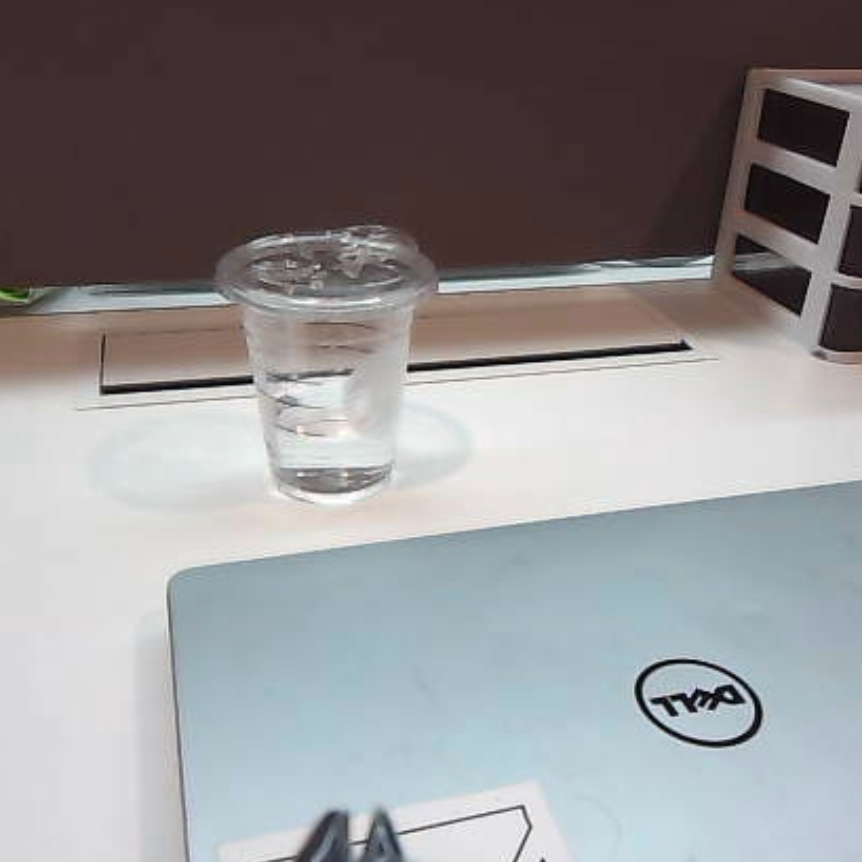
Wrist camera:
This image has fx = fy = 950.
Prompt: Would shifting the laptop located at (804, 728) a little to the left in the picture bring it closer to the cup located at (327, 300) there?
Response: yes

Prompt: Viewing this photo on a small screen that starts at the top and scrolls down, which of the laptop located at (804, 728) or the cup located at (327, 300) comes into view last?
Response: the laptop

Prompt: Suppose the image were accidentally flipped horizontally. Would the laptop located at (804, 728) then show up to the right or left of the cup located at (327, 300)?
Response: left

